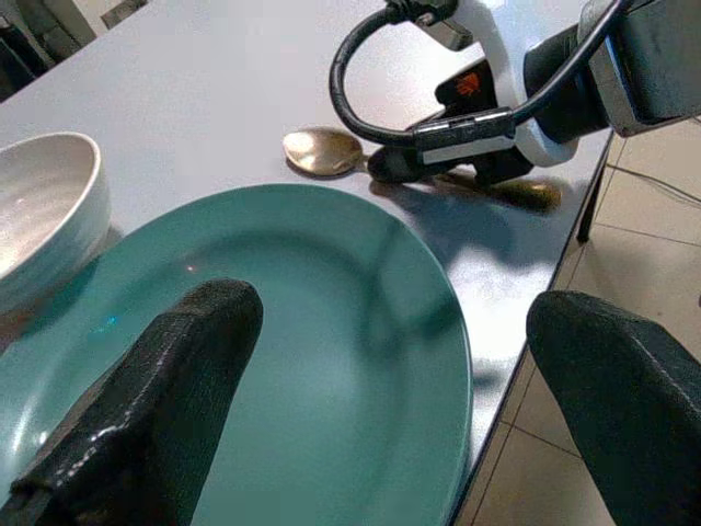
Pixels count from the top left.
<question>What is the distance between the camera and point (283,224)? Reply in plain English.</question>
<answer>Point (283,224) sits about 219 mm away.</answer>
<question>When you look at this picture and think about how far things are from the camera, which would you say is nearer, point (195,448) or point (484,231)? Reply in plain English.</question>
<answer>point (195,448)</answer>
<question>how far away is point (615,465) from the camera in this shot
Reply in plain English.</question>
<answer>Looks like 74 mm.</answer>
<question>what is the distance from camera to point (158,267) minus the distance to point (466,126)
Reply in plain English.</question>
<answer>Roughly 75 mm farther from the camera.</answer>
